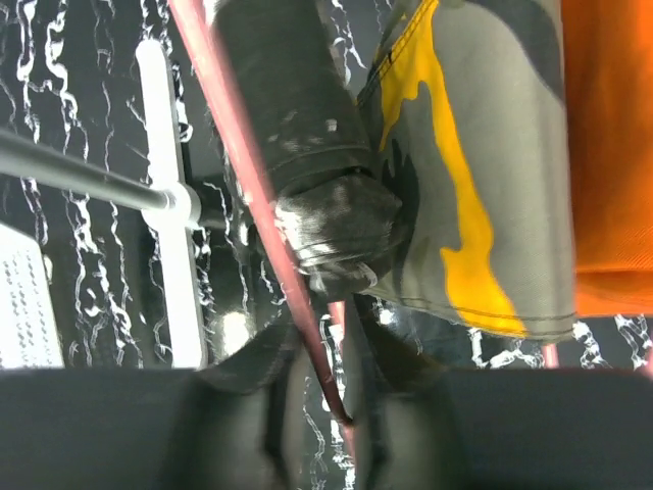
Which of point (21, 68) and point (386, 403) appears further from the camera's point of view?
point (21, 68)

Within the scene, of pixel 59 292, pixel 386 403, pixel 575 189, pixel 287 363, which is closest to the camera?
pixel 386 403

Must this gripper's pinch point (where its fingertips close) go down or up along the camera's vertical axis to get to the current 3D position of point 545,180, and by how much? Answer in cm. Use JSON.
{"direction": "up", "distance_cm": 5.0}

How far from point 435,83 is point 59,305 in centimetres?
47.3

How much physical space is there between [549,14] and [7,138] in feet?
0.946

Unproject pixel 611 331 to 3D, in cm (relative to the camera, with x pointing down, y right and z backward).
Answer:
(8.3, 28.6, -40.1)

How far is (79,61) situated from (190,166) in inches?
7.59

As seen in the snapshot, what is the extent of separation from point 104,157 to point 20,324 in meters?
0.200

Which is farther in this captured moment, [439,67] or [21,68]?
[21,68]

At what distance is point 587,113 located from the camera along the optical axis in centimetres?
22.6

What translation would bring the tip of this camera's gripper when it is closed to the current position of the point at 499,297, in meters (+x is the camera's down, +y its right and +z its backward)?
(0.003, 0.082, -0.039)

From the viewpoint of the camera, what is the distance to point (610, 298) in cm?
21.3

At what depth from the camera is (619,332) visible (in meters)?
0.401

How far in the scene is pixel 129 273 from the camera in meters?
0.455

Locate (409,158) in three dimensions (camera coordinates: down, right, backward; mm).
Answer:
(-60, 52, -265)

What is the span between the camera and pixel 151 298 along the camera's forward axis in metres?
0.451

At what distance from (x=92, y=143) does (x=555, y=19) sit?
1.570 ft

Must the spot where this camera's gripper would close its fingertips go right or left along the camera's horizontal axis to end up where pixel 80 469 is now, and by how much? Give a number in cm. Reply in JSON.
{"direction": "left", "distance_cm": 1.7}

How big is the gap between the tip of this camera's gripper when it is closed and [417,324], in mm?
294

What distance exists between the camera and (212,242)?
0.447 meters

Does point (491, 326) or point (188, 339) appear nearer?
point (491, 326)

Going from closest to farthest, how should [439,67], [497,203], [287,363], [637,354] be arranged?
1. [287,363]
2. [497,203]
3. [439,67]
4. [637,354]

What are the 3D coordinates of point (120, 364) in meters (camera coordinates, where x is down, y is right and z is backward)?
(0.131, -0.239, -0.451)

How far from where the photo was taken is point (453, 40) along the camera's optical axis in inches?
7.63

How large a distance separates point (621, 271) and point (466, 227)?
0.081 m

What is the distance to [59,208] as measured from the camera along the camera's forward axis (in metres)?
0.466

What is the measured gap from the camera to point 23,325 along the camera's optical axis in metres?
0.387
